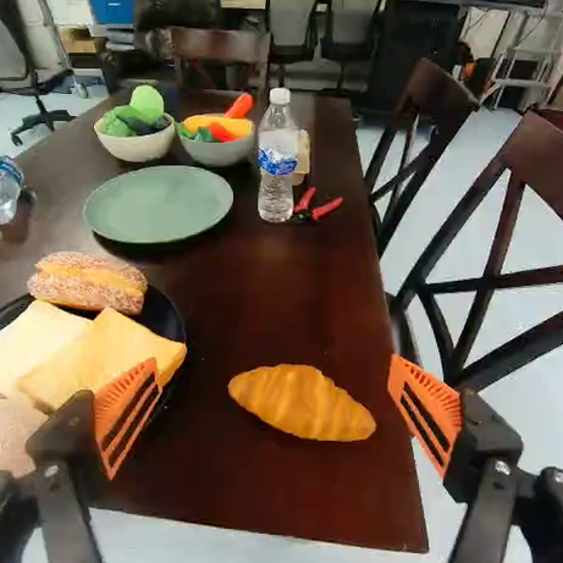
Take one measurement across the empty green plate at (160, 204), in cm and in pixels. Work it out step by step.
True size ≈ 25.1 cm
Opposite edges: (83, 204), (231, 204)
Size in pixels = 231 - 83 = 148 px
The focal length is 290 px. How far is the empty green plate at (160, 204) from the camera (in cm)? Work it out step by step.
Distance = focal length × true size / size in pixels = 290 × 25.1 / 148 = 49.2 cm
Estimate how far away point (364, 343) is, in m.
0.350
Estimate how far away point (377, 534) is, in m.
0.232
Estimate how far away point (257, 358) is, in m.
0.335
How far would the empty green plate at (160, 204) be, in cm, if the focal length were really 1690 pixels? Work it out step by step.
Distance = focal length × true size / size in pixels = 1690 × 25.1 / 148 = 286.6 cm
